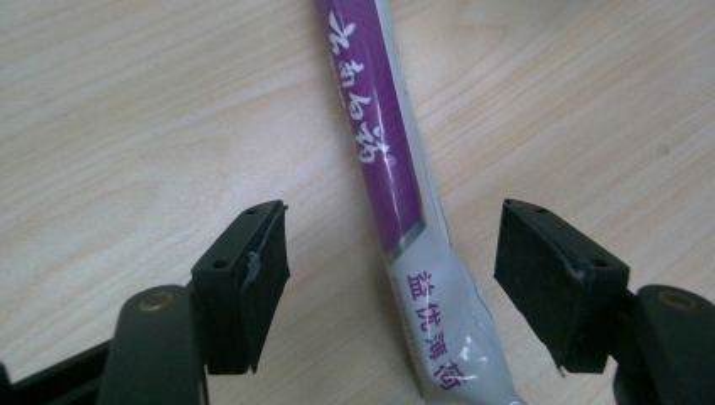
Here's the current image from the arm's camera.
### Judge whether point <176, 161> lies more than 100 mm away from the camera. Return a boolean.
true

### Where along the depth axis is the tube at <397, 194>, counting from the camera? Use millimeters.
117 mm or so.

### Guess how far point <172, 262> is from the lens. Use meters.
0.133 m.

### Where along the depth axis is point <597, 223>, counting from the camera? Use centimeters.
Point <597, 223> sits about 16.1 cm away.

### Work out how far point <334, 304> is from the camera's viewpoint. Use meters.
The camera is 0.141 m from point <334, 304>.

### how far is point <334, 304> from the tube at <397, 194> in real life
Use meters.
approx 0.052 m

